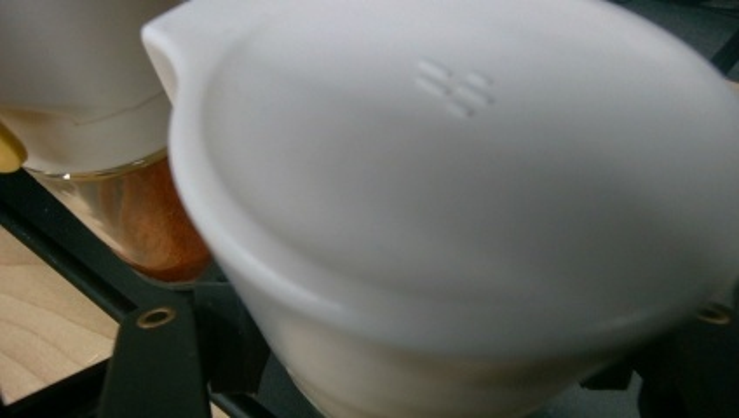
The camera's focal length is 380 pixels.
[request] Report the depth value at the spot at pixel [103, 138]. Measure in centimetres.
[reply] 9.1 centimetres
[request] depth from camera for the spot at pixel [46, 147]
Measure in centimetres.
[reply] 8.5 centimetres
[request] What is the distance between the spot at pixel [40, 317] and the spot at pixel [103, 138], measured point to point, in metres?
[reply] 0.138 metres
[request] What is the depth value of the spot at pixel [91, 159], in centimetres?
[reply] 9.4 centimetres
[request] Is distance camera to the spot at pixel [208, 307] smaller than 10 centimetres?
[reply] Yes
